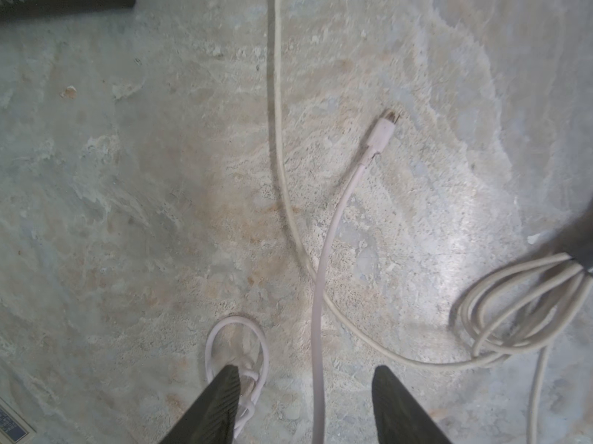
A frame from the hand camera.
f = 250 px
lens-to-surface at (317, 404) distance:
16.7 centimeters
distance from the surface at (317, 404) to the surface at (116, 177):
19.8 centimeters
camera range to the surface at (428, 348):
15.2 centimeters
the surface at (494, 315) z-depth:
14.4 centimeters
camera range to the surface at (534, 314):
13.9 centimeters
